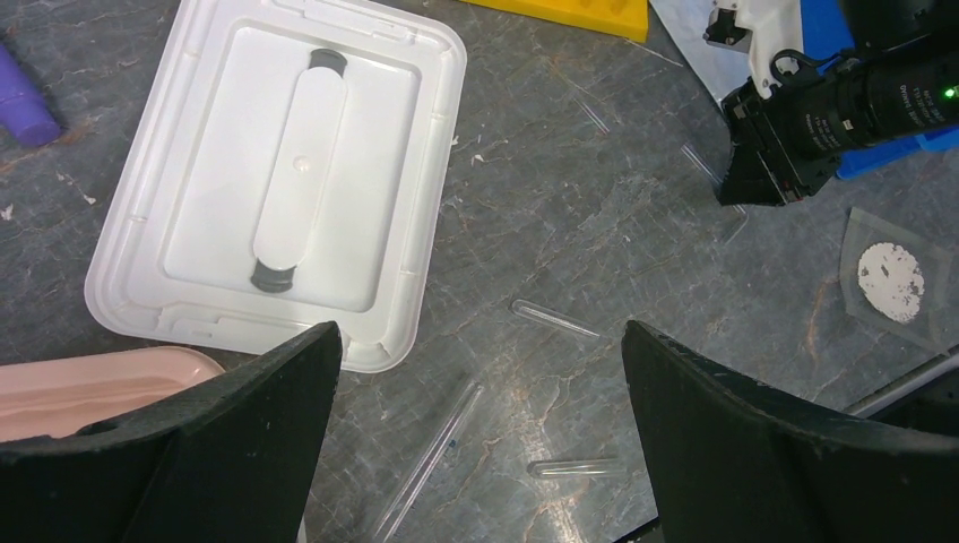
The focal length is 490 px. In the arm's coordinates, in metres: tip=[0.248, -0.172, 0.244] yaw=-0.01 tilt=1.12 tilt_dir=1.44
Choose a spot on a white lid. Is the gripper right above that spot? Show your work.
White lid: at (284, 172)
Where the gripper would land: (413, 365)
Error right in the picture ≈ -0.102 m
Error up in the picture ≈ 0.144 m
Picture right, in the arm's axes = (cos(yaw), sin(yaw)) = (cos(-0.01), sin(-0.01)) = (1.000, -0.010)
Picture up, in the arm's axes = (-sin(yaw), cos(yaw)) = (0.010, 1.000)
Move = error right × picture right + error up × picture up = -0.102 × (1.000, -0.010) + 0.144 × (0.010, 1.000) = (-0.101, 0.145) m
New position = tip + move = (0.248, -0.172) + (-0.101, 0.145) = (0.147, -0.027) m
Distance to move = √((-0.101)² + 0.145²) = 0.177 m
Lined up (within 0.02 m)? 0.177 ≥ 0.02, so no
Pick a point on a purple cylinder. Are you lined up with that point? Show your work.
Purple cylinder: at (28, 121)
Where the gripper would land: (413, 365)
Error right in the picture ≈ -0.259 m
Error up in the picture ≈ 0.156 m
Picture right, in the arm's axes = (cos(yaw), sin(yaw)) = (cos(-0.01), sin(-0.01)) = (1.000, -0.010)
Picture up, in the arm's axes = (-sin(yaw), cos(yaw)) = (0.010, 1.000)
Move = error right × picture right + error up × picture up = -0.259 × (1.000, -0.010) + 0.156 × (0.010, 1.000) = (-0.257, 0.159) m
New position = tip + move = (0.248, -0.172) + (-0.257, 0.159) = (-0.009, -0.013) m
Distance to move = √((-0.257)² + 0.159²) = 0.302 m
Lined up (within 0.02 m)? 0.302 ≥ 0.02, so no
